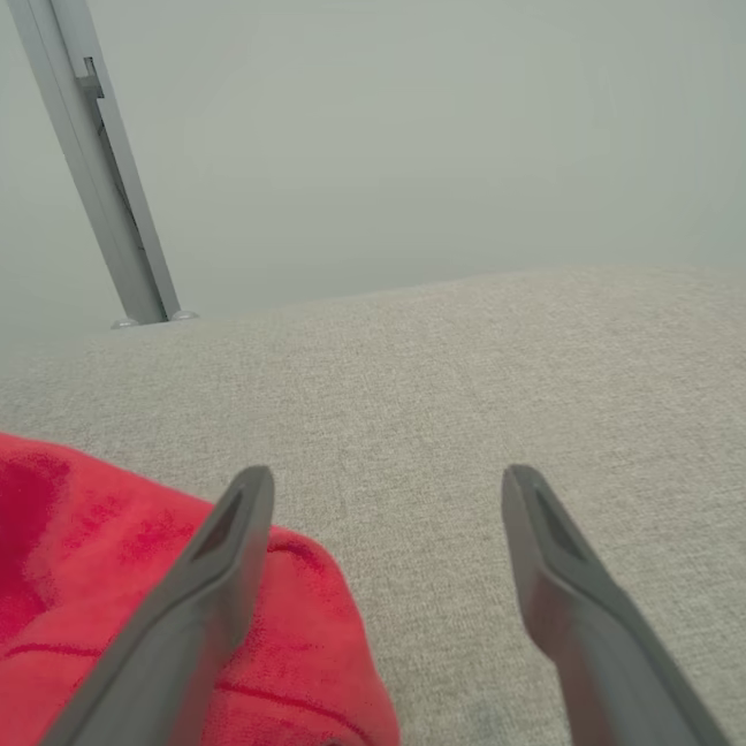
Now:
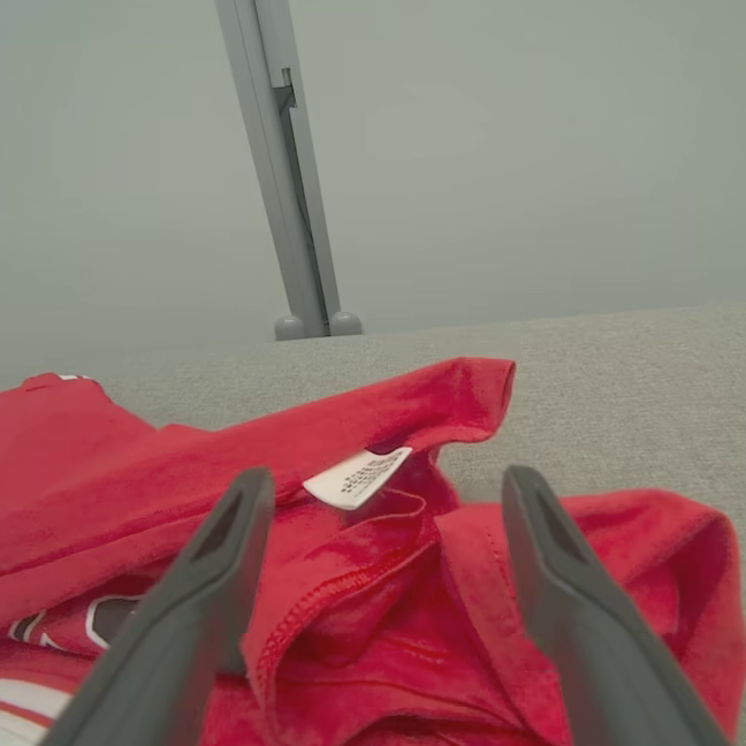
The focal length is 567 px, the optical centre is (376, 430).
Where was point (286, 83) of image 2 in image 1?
[90, 73]
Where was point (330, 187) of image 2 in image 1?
[153, 178]
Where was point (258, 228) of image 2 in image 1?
[79, 225]
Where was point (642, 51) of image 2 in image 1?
[446, 39]
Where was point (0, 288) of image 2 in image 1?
out of view
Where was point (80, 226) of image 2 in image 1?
out of view
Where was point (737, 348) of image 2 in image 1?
[526, 301]
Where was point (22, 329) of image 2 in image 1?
out of view
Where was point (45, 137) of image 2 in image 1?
out of view
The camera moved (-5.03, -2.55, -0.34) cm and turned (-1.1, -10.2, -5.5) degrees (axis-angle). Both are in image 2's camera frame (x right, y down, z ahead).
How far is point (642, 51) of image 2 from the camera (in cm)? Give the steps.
Same point in image 1: (446, 39)
Lens distortion: too large to triangulate
Depth by eye ~ 52.8 cm
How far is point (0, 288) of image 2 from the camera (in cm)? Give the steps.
Same point in image 1: out of view, so can't triangulate
Depth by eye ~ 72.3 cm
